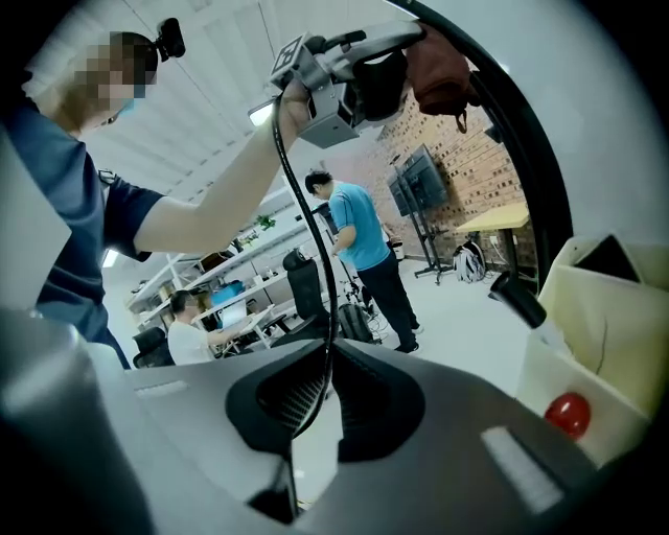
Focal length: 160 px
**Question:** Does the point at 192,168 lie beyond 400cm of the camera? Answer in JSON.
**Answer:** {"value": false}

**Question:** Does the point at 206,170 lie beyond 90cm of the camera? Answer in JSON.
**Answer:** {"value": true}

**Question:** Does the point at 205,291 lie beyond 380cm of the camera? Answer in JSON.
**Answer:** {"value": false}

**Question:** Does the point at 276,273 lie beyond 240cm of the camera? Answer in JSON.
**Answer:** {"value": false}

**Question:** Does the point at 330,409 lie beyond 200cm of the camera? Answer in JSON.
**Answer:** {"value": false}

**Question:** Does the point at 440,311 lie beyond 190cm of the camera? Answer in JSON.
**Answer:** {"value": false}

